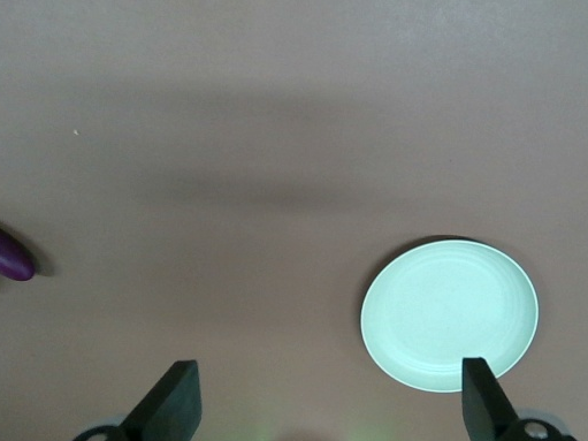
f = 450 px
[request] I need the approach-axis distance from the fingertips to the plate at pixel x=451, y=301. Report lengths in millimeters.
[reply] 403
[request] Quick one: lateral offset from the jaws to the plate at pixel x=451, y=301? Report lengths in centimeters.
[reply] right by 13.3
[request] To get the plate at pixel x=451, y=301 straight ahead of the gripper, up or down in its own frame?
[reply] down
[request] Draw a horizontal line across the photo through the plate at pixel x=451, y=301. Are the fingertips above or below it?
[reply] below
